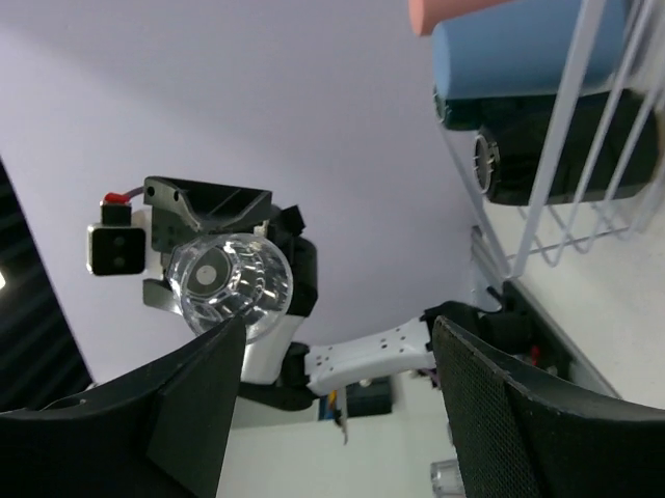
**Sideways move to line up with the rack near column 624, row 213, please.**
right 25.2 cm

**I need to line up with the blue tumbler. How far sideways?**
right 12.7 cm

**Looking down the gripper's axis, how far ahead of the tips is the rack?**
17.6 cm

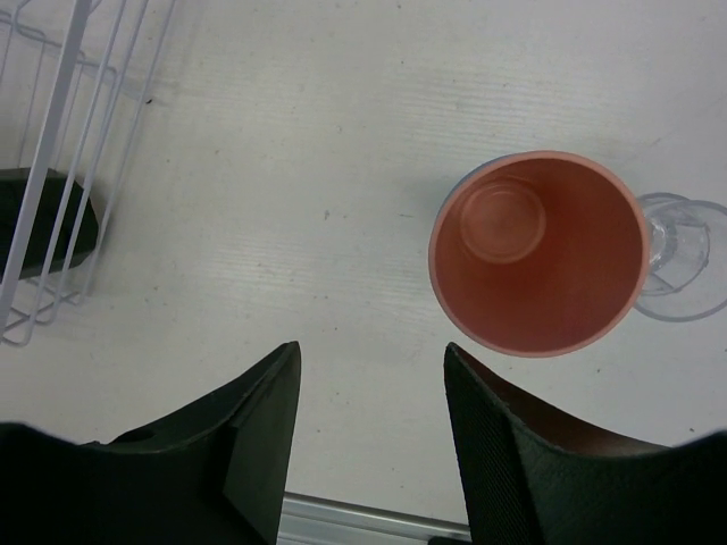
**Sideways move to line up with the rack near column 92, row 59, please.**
left 22.1 cm

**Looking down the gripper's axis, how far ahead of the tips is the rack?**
27.6 cm

